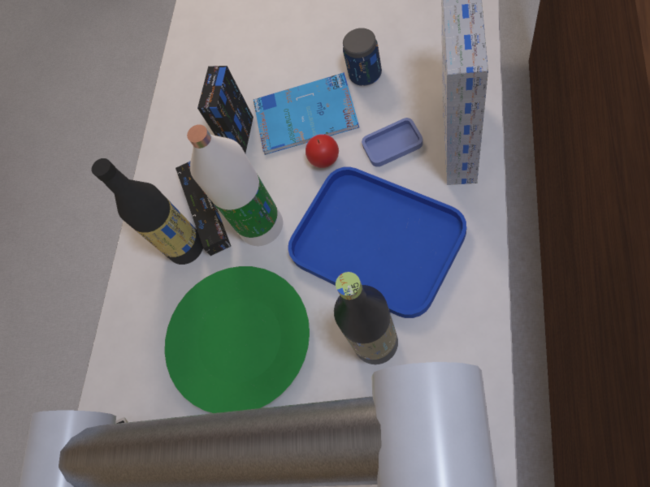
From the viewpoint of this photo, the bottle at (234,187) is 88.6 cm away.
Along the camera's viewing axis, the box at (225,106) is 105.9 cm out.
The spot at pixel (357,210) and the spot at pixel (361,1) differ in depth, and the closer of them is the spot at pixel (357,210).
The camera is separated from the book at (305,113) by 116.5 cm.
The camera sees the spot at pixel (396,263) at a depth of 101.2 cm.
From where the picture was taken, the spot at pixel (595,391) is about 109.8 cm away.
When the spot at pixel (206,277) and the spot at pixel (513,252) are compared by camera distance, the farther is the spot at pixel (513,252).
